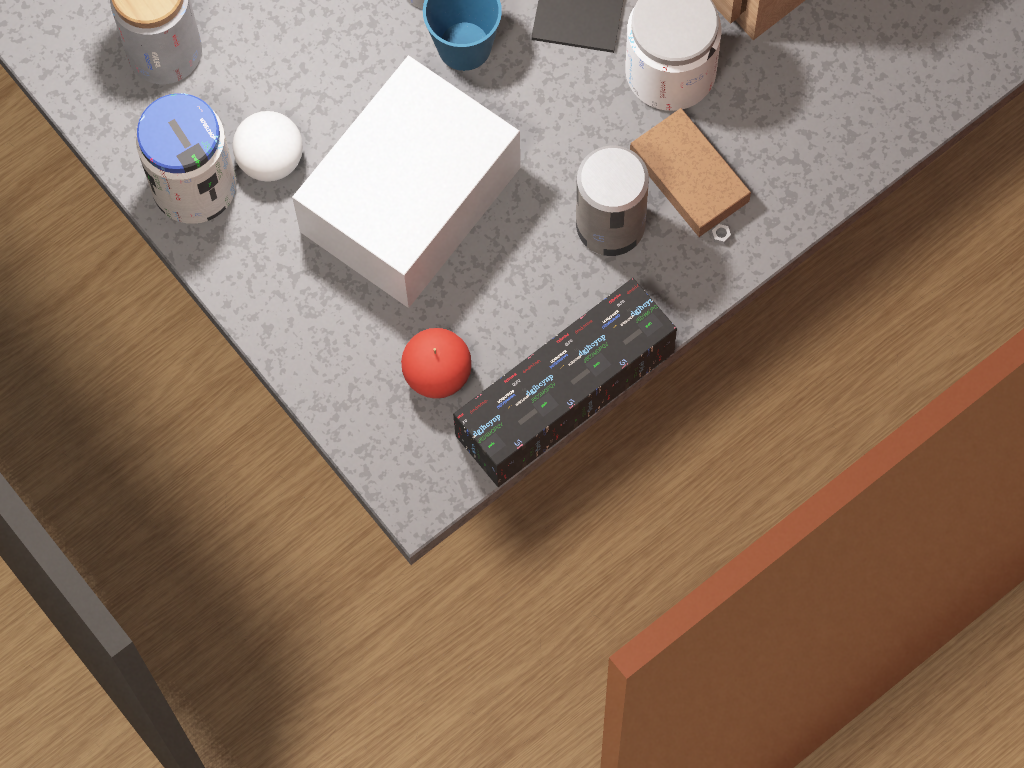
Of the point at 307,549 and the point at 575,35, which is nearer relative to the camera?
the point at 575,35

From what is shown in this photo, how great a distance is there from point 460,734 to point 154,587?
1.281ft

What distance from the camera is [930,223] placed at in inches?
139.98

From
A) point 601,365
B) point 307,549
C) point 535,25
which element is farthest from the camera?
point 307,549

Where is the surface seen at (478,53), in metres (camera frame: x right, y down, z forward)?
(-0.032, -0.316, 2.867)

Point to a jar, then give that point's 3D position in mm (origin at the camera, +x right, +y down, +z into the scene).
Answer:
(672,51), at (149, -309, 2790)

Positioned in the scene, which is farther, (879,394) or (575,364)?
(879,394)

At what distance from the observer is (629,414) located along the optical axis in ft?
11.438

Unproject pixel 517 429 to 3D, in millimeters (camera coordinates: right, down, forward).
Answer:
(5, 41, 2724)

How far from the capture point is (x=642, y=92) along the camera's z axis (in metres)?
2.875

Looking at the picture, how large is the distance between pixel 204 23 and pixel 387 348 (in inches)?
15.09

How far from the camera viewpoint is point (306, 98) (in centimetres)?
290.6

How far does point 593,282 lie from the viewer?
9.326 ft

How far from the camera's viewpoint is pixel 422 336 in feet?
9.092

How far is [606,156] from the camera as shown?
108.31 inches

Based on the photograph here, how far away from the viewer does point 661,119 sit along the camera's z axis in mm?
2894

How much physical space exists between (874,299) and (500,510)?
0.509m

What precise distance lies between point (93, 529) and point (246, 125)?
0.778m
